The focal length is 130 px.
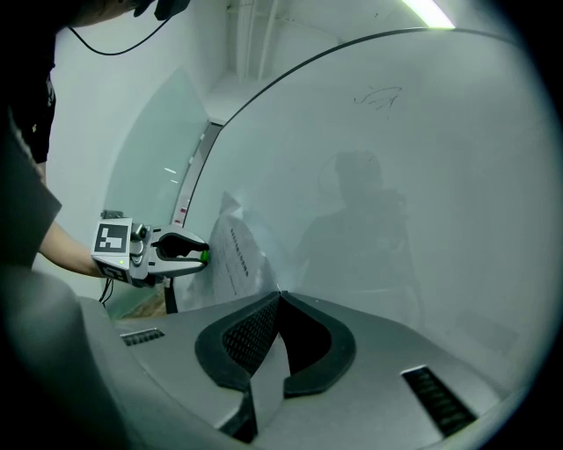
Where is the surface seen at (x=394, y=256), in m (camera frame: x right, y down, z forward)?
(0.078, 0.022, 0.074)

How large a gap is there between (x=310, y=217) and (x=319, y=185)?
0.03 meters

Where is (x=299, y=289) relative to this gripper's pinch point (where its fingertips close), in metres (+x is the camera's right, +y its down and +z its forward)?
(0.023, 0.005, 0.004)

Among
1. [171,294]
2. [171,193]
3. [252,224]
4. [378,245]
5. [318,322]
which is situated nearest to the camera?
[318,322]

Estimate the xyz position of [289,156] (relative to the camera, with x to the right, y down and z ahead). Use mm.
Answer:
(9, -77, 142)

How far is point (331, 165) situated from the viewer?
10.3cm

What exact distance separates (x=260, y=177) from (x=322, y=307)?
0.16 m

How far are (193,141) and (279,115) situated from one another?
5.401ft

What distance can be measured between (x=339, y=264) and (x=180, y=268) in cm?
23.5

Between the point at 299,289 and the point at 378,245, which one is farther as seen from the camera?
the point at 299,289

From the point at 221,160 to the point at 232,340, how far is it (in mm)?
418

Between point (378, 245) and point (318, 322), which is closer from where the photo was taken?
point (318, 322)

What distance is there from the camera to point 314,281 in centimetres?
10.5

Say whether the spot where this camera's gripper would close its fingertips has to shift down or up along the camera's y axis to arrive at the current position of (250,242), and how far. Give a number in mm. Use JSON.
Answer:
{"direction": "up", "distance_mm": 32}

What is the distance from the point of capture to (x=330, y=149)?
10.7cm

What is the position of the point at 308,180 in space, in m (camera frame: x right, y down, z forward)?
(0.024, -0.040, 0.117)

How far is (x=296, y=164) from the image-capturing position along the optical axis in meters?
0.13

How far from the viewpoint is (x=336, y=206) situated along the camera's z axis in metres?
0.11

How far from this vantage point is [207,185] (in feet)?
1.30

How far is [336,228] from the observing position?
0.343 ft

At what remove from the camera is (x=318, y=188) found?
0.11 meters

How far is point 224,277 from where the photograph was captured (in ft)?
0.56

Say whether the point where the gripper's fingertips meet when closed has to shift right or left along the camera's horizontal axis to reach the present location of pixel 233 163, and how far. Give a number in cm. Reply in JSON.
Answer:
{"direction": "left", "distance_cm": 9.9}

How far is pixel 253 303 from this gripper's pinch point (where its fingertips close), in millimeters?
27

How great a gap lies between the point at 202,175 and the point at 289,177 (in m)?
0.55

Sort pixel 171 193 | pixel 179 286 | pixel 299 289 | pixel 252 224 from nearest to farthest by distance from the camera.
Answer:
pixel 299 289 → pixel 252 224 → pixel 179 286 → pixel 171 193

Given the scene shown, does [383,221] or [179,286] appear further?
[179,286]
